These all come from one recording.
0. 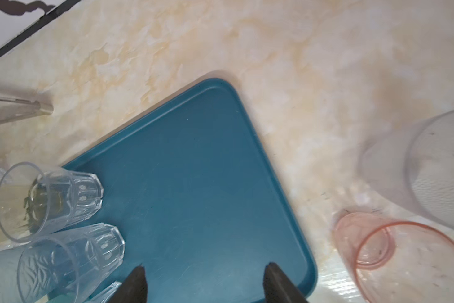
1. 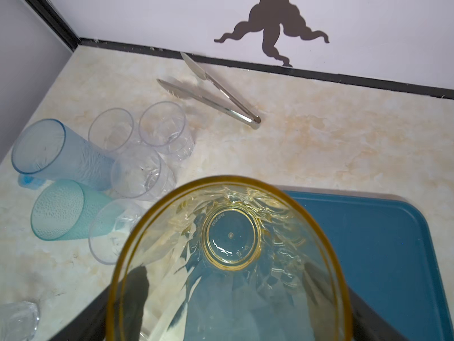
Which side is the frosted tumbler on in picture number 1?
left
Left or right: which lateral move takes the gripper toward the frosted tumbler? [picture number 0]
right
